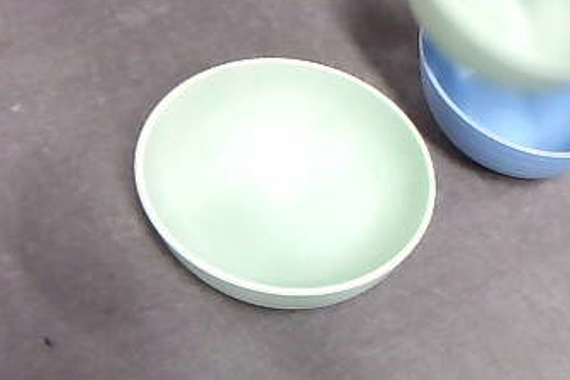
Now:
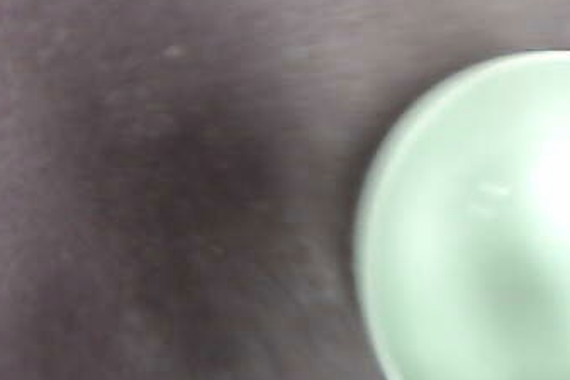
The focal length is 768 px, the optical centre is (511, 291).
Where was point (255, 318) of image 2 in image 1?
[85, 254]
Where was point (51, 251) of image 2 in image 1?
out of view
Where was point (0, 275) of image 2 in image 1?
out of view
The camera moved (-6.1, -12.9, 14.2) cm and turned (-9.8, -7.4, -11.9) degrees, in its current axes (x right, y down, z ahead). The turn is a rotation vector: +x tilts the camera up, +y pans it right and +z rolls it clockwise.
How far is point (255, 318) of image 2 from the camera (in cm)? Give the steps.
Same point in image 1: (85, 254)
Lens distortion: small
With the camera's turn undone = (85, 254) rotated by (9.8, 7.4, 11.9) degrees = (224, 51)
Parallax in y = 51 − 318 = -267 px
Pixels from centre = 51 − 291 = -240 px
Depth = (focal length × move down − pixels from centre × move ahead) / parallax = (768 × (-12.9) − (-240) × 14.2) / (-267) = (-9907.2 − (-3408)) / (-267) = -6499.2 / (-267) = 24.3 cm
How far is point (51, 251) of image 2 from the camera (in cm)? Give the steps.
Same point in image 1: out of view, so can't triangulate
Depth ≈ 23.4 cm
